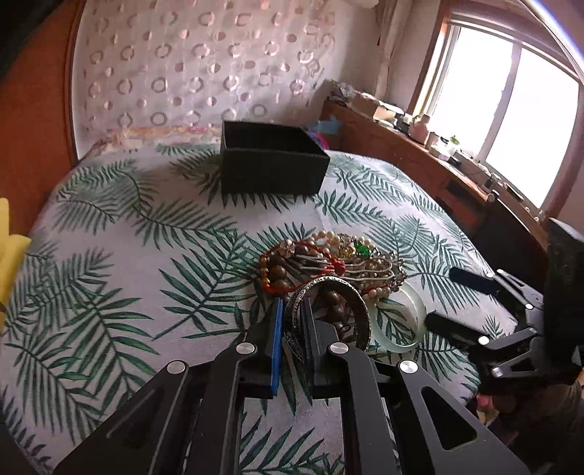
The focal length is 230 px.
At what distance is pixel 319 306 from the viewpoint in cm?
16.5

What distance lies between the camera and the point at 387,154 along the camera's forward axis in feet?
4.685

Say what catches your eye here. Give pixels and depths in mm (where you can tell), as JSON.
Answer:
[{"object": "cluttered wooden shelf", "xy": [420, 146], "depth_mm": 1254}, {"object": "open black box", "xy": [270, 164], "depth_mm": 239}, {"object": "silver metal bangle", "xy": [329, 314]}, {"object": "pale green jade bangle", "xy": [405, 322]}]

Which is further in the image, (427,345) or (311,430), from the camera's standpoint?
(427,345)

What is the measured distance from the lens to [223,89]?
152.4 cm

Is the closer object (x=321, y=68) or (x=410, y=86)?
(x=410, y=86)

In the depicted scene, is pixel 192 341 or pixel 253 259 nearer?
pixel 192 341

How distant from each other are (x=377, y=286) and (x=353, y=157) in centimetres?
36.5

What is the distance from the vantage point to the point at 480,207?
88.9 centimetres

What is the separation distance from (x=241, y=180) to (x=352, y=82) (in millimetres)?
2384

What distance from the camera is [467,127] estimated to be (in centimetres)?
117.6

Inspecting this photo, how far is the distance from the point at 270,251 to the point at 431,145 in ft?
5.051

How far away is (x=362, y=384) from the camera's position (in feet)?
0.178

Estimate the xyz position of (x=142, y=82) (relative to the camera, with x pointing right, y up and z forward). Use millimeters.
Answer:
(-1228, 1364, 1152)

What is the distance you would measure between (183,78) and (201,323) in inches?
80.49

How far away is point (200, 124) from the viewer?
1684 millimetres

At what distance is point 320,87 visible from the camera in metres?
1.789

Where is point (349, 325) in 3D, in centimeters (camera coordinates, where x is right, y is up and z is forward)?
(4.3, -5.8, 15.7)
